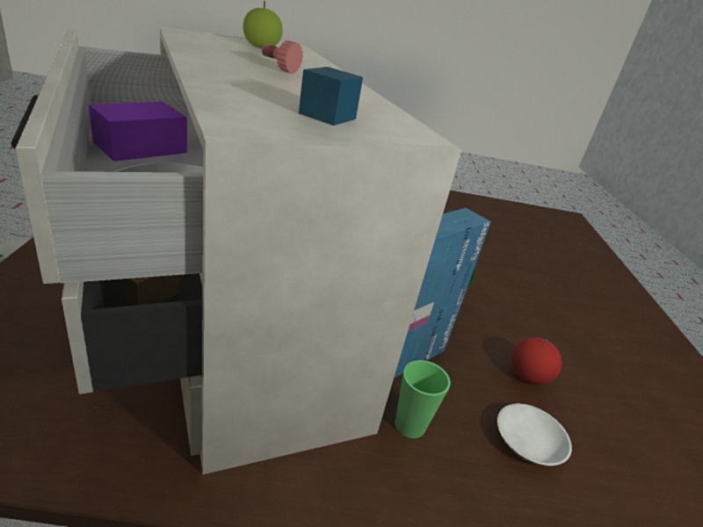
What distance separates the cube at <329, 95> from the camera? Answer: 454 mm
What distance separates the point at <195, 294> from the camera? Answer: 639 mm
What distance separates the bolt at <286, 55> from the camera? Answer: 613 mm
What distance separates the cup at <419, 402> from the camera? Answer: 641 mm
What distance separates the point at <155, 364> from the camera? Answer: 495 mm
